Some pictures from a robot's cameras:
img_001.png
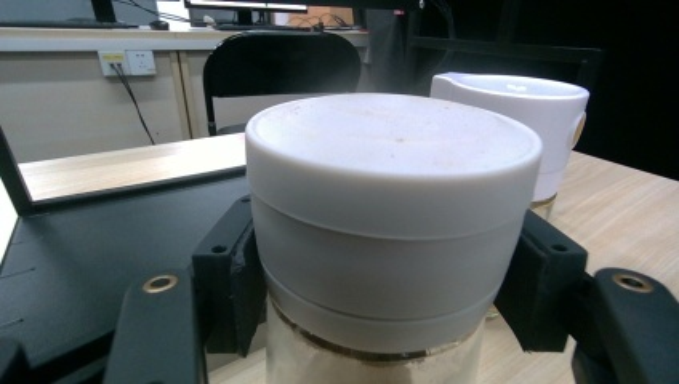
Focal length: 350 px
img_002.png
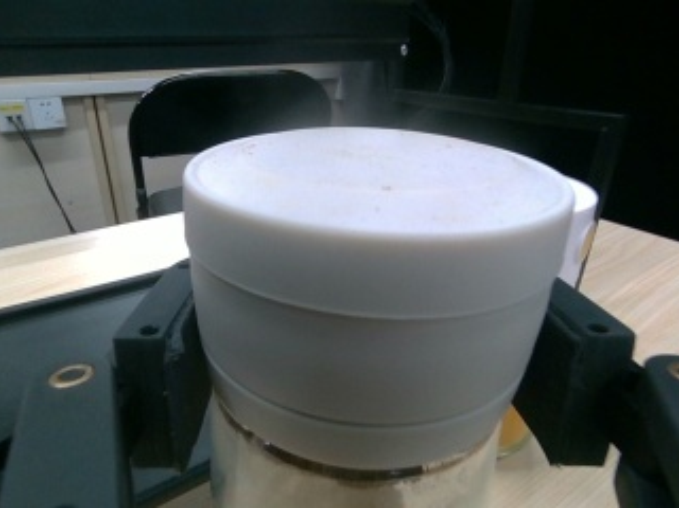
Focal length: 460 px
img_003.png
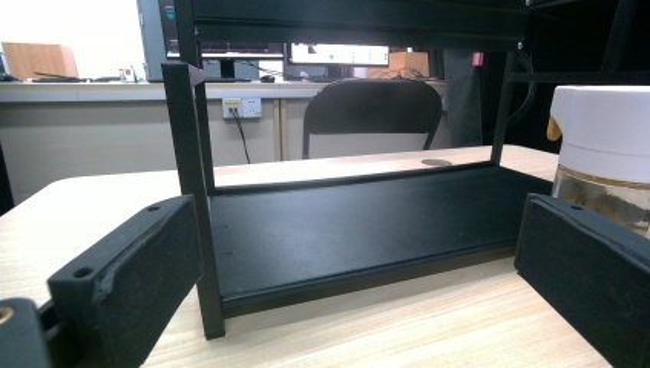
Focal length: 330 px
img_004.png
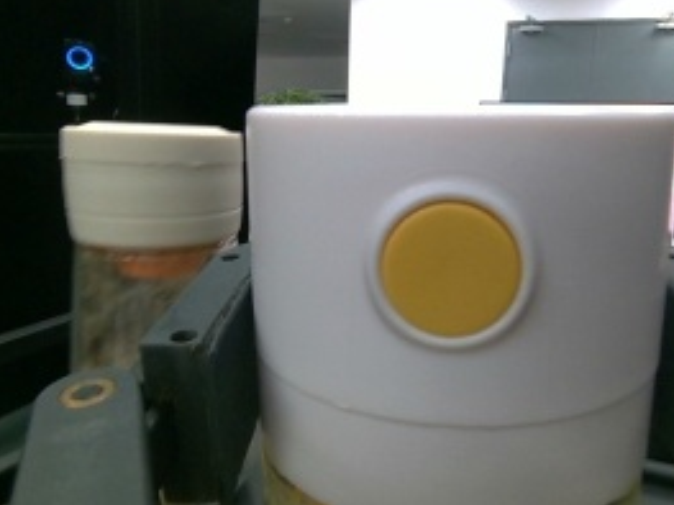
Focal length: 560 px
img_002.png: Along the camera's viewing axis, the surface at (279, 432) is 6.7 centimeters out.
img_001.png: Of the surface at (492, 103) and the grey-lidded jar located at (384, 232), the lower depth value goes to the grey-lidded jar located at (384, 232).
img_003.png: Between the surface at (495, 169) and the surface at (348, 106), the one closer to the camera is the surface at (495, 169).
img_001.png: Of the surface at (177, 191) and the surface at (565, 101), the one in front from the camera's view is the surface at (565, 101).
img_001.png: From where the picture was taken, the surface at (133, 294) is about 6.3 centimeters away.
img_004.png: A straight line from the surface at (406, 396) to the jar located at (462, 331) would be 1.0 centimeters long.
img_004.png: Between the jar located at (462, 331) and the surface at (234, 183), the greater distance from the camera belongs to the surface at (234, 183).
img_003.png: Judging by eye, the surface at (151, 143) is 144.1 centimeters from the camera.
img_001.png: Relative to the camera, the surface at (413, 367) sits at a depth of 6.9 centimeters.
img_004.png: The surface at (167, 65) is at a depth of 151.1 centimeters.
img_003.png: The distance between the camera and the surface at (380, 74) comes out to 211.3 centimeters.
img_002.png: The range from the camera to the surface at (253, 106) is 101.8 centimeters.
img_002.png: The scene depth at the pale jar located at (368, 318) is 5.6 centimeters.
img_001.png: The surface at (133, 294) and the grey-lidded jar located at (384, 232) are 4.7 centimeters apart.
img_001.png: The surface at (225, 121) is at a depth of 156.3 centimeters.
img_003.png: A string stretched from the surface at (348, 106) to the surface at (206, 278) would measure 93.5 centimeters.
